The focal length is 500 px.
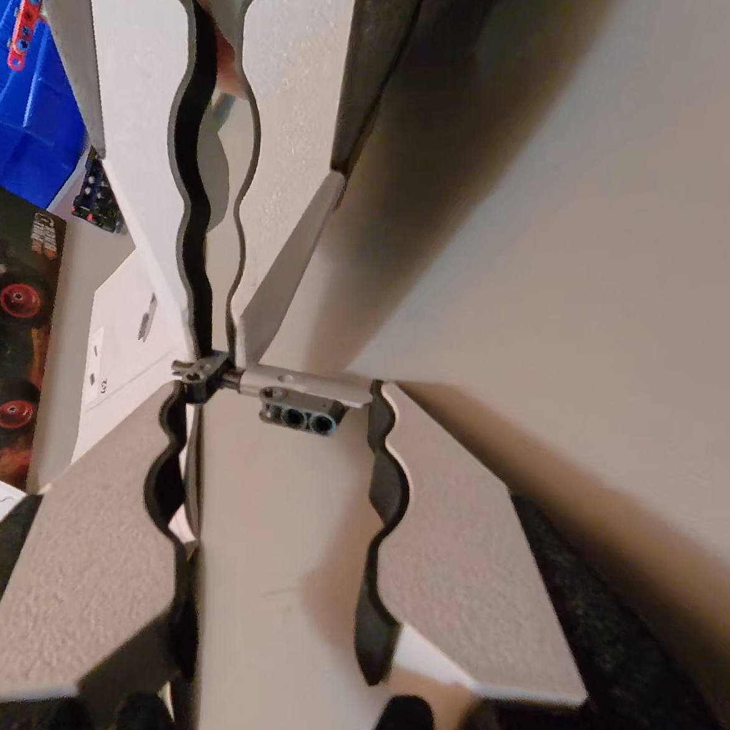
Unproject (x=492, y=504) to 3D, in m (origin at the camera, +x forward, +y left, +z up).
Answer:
(0.094, -0.022, -0.026)

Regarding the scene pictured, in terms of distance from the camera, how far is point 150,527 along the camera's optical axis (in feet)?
0.25

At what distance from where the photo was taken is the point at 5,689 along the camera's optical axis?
0.162ft

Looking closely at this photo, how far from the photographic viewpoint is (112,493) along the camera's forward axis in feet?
0.27

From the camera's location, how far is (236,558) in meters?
0.17

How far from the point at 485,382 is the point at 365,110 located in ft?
0.23

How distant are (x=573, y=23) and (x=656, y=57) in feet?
0.10

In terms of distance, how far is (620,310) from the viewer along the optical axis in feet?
0.42

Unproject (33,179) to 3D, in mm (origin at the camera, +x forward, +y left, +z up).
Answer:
(469, 323, 175)

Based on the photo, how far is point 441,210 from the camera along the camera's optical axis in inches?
6.70

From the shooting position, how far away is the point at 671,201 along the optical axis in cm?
13.0

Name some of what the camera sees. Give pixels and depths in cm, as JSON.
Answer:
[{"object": "dark grey holed connector", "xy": [302, 417], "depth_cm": 13.4}, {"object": "light grey tube", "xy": [295, 379], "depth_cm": 14.1}, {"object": "small black connector", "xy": [204, 377], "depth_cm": 13.8}]

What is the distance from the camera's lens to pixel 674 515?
10.6 cm

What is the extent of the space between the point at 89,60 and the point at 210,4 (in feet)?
0.15
